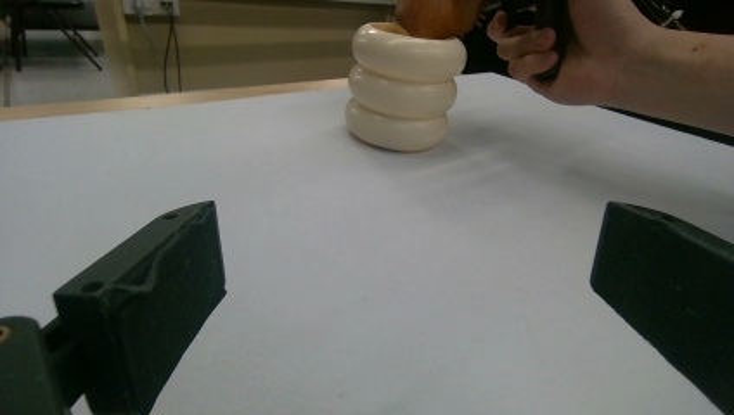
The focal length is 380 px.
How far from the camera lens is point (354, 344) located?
17.3cm

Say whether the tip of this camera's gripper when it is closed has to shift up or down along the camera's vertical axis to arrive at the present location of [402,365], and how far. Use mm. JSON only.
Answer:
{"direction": "down", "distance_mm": 69}

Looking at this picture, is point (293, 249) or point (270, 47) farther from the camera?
point (270, 47)

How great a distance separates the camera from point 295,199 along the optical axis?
270mm

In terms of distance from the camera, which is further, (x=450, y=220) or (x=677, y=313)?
(x=450, y=220)

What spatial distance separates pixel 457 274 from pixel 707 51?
25.2cm

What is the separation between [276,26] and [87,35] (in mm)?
2453

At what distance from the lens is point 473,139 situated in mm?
415

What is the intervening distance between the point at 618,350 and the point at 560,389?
0.05 meters

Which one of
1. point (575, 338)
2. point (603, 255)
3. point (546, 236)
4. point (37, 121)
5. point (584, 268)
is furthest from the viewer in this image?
point (37, 121)

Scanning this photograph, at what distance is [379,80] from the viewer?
325mm

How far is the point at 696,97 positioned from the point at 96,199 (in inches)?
17.00

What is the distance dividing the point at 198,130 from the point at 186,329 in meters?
0.31

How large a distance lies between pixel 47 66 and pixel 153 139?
10.504 ft

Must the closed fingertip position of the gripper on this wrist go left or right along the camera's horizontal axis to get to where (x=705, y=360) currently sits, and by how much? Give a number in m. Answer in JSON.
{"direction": "right", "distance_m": 0.056}

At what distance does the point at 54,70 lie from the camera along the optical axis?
2.55m

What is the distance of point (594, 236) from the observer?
0.911 feet

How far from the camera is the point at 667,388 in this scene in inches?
6.83

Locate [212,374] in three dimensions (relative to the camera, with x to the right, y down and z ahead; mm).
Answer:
(-64, 68, 153)

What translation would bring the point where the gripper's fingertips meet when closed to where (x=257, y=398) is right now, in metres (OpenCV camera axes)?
(-0.053, 0.073, 0.036)

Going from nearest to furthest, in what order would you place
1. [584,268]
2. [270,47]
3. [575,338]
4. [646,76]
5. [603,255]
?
[603,255], [575,338], [584,268], [646,76], [270,47]

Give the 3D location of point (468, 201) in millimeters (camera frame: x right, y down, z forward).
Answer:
(80, -5, 297)

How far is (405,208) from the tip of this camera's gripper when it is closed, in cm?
16.7

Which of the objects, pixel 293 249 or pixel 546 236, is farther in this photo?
pixel 546 236

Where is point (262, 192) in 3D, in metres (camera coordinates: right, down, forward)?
(-0.076, -0.011, 0.272)

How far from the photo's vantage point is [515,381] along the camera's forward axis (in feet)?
0.55

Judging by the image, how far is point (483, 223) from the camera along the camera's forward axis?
10.74 inches
